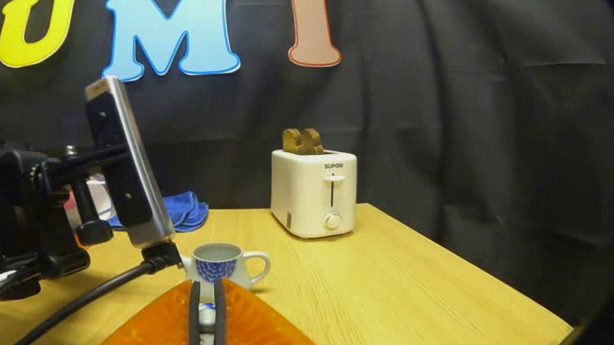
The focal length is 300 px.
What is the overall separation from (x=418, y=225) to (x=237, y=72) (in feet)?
2.106

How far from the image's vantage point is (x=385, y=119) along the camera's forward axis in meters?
0.780

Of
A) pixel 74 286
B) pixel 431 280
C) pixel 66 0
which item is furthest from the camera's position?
pixel 66 0

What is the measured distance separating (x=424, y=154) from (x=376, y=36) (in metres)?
0.394

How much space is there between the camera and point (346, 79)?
750 mm

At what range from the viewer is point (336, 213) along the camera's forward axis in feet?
1.707

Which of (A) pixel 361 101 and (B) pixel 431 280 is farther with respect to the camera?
(A) pixel 361 101

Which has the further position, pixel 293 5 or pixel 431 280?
pixel 293 5

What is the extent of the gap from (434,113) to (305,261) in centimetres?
53.9

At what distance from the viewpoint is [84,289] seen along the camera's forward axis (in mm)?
270

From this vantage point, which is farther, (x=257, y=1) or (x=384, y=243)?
(x=257, y=1)

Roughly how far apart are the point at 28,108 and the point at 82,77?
196mm

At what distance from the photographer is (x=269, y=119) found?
70.1 centimetres

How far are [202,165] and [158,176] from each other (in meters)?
0.115

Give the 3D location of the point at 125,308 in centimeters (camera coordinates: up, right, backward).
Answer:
(-18.7, -19.1, -25.9)

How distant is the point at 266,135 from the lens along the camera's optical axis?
0.703m

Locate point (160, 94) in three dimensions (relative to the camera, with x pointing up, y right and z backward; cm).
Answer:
(21.4, -34.0, -61.3)

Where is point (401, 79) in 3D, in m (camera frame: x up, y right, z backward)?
(0.271, 0.275, -0.747)

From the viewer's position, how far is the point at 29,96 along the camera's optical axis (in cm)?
49.1

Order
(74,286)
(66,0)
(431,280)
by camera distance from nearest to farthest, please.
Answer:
(74,286) → (431,280) → (66,0)

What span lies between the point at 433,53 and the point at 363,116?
0.291m

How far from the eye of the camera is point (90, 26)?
1.728 feet

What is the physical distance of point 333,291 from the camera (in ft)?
1.160
